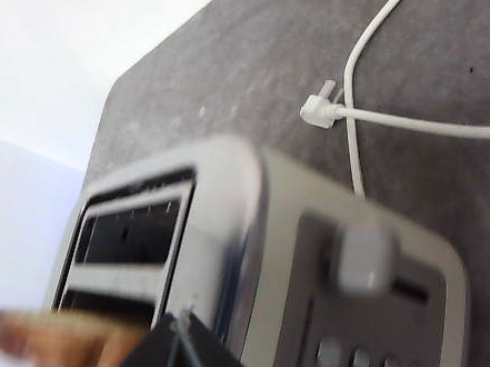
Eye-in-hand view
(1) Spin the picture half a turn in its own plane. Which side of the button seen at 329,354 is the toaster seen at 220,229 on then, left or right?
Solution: right
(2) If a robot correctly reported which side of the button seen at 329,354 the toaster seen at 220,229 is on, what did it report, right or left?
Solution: left
